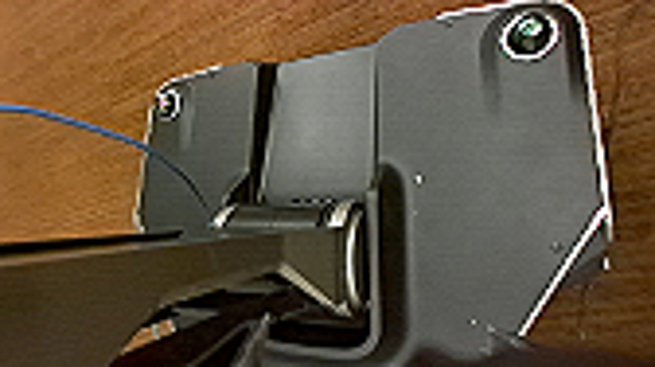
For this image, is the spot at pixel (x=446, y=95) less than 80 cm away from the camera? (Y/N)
Y
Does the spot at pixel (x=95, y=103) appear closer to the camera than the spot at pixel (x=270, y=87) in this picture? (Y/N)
N
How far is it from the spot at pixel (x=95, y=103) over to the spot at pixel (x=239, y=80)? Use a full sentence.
The actual distance between the spot at pixel (x=95, y=103) and the spot at pixel (x=239, y=80) is close to 59.0 cm.
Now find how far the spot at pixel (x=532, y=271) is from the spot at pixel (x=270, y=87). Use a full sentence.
distance from the spot at pixel (x=270, y=87) to the spot at pixel (x=532, y=271) is roughly 43.7 cm
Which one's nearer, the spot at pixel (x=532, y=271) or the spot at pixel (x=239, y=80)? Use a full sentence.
Looking at the spot at pixel (x=532, y=271) and the spot at pixel (x=239, y=80), the camera sits closer to the spot at pixel (x=532, y=271).
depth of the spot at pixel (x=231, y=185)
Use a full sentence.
The camera depth at the spot at pixel (x=231, y=185) is 52.5 cm.
